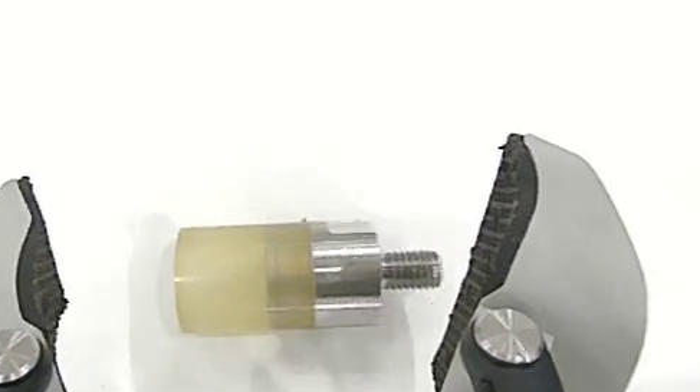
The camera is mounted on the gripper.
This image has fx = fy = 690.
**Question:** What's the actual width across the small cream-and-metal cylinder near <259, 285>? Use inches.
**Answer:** About 0.9 inches

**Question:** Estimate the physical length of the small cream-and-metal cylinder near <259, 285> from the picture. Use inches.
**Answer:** About 2.4 inches

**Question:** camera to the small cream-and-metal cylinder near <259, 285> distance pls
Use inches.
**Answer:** About 6.0 inches

